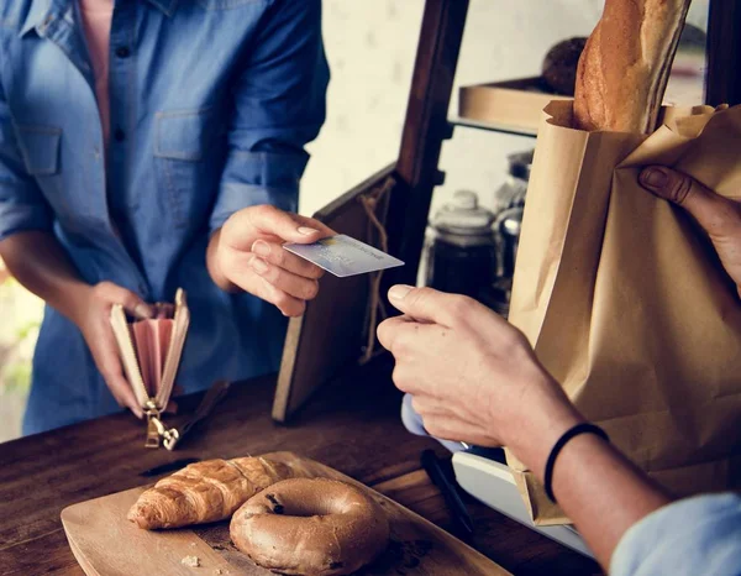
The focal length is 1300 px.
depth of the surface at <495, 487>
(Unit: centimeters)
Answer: 109.6
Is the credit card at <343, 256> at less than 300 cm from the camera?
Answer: yes
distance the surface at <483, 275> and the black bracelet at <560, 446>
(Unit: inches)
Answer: 25.3
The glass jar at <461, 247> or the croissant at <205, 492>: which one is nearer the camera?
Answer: croissant
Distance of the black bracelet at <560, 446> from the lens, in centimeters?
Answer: 83.6
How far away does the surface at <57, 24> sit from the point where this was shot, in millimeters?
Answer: 1375
